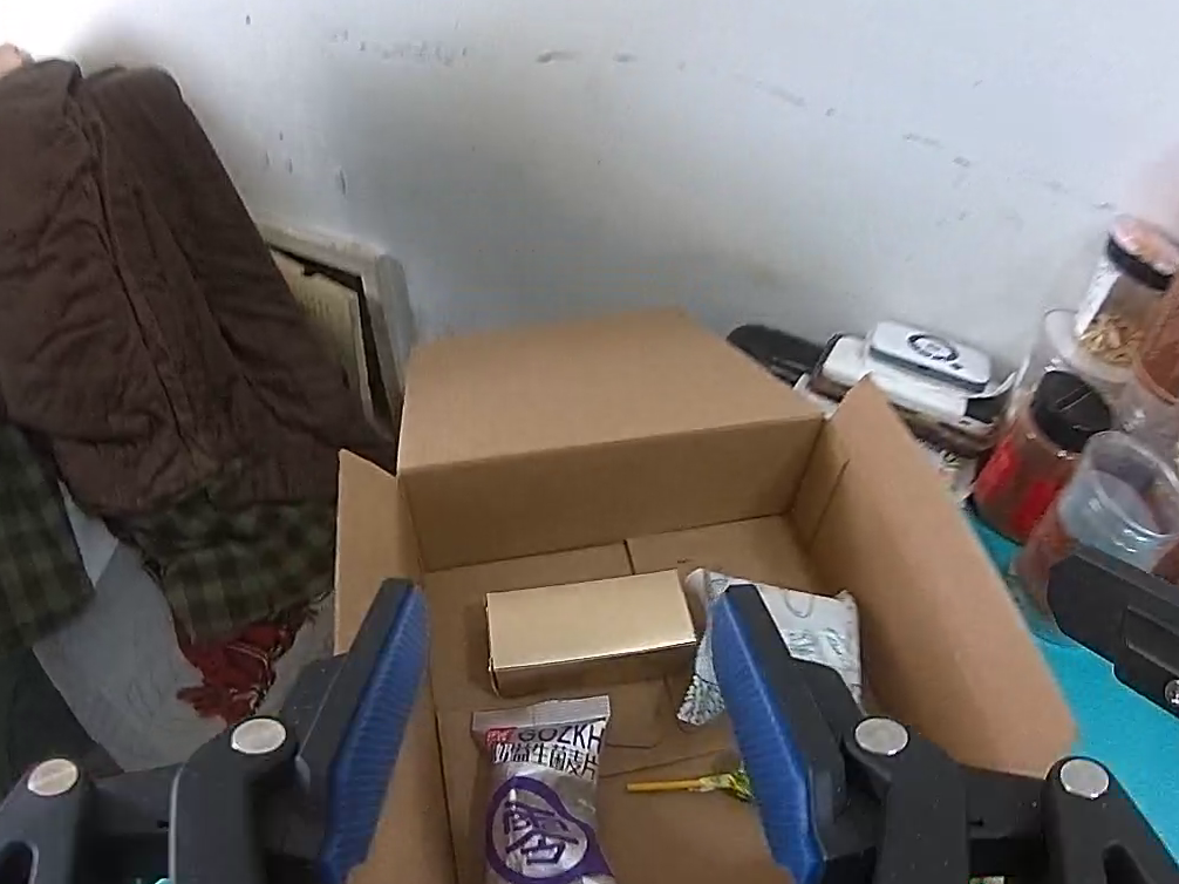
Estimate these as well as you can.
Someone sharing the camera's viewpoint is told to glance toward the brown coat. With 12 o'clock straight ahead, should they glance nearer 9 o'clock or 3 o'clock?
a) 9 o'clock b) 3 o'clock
a
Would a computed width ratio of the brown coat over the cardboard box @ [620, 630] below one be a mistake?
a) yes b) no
a
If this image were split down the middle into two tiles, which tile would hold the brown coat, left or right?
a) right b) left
b
